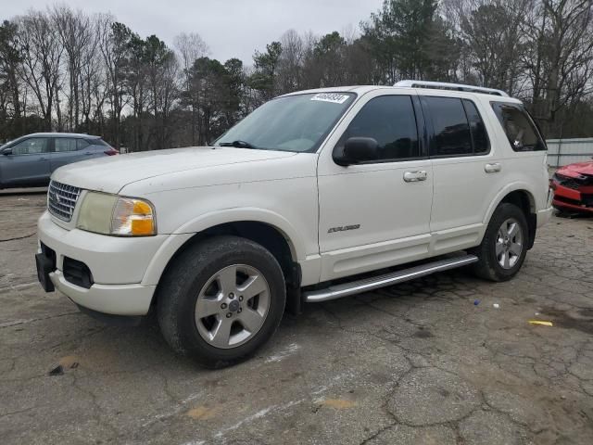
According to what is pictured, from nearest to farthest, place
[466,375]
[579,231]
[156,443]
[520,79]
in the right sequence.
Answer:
[156,443]
[466,375]
[579,231]
[520,79]

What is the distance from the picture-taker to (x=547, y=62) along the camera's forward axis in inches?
1277

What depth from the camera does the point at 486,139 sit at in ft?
15.6

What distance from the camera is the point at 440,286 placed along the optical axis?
4961mm

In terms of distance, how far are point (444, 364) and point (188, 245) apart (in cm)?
183

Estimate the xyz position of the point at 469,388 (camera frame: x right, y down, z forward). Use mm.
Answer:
(1025, 986, 2943)

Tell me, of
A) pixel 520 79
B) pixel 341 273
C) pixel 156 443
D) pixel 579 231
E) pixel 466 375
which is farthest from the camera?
pixel 520 79

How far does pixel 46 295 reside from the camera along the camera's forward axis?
4637 millimetres

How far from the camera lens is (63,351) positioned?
345 centimetres

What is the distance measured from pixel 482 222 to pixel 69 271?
3587 millimetres

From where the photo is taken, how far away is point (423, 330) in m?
3.84

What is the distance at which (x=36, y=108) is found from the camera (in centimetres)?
4312

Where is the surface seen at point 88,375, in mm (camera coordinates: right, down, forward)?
(-1309, 959, 3123)

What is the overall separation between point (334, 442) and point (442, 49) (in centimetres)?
3671

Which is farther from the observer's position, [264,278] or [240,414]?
[264,278]

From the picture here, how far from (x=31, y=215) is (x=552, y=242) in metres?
9.07

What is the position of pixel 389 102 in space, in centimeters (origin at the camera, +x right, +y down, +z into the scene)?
(76, -98, 406)

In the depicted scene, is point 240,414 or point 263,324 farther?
point 263,324

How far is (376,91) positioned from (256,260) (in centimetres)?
180

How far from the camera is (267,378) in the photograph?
3.07 metres

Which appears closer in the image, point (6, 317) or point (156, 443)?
point (156, 443)

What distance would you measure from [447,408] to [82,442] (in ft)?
6.27

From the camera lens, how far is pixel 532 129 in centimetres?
529
